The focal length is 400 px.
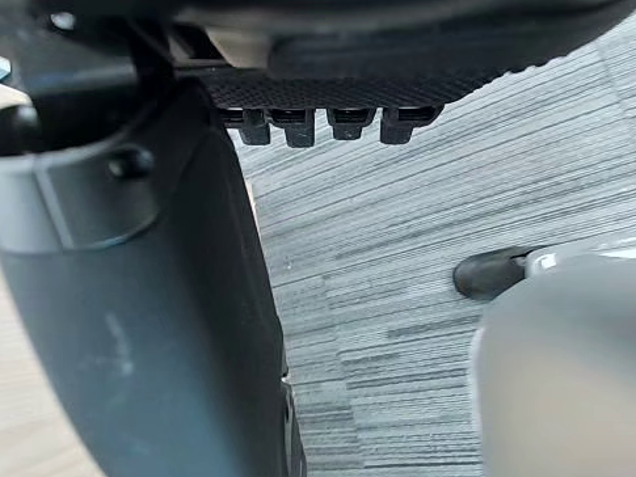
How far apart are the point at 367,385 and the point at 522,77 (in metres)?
0.527

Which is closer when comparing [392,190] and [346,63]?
[346,63]

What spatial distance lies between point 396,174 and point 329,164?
12.9 centimetres

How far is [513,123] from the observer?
564 millimetres

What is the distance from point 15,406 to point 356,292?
455 millimetres

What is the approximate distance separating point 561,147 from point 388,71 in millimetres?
582

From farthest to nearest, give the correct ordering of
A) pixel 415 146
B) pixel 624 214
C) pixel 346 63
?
pixel 415 146
pixel 624 214
pixel 346 63

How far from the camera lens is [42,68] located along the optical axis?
0.160 ft

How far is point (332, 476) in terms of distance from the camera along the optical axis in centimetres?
66.9

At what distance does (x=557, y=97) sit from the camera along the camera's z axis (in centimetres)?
53.9

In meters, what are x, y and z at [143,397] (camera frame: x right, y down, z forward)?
(-0.025, 0.023, 0.060)

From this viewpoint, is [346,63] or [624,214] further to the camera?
[624,214]

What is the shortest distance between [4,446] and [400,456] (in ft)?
1.647

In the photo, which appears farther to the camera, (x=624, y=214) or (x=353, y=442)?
(x=353, y=442)

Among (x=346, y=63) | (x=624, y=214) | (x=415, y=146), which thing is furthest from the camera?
(x=415, y=146)

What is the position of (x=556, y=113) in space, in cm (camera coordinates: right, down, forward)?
(33.3, -17.5, 53.9)

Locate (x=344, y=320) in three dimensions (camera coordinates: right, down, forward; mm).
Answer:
(44, 139, 677)

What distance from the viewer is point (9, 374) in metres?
0.366

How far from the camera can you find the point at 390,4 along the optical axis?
0.151ft

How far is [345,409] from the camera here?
66.6 cm

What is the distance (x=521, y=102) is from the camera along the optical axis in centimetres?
56.1

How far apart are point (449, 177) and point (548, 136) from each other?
14.4cm

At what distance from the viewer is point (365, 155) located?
26.64 inches
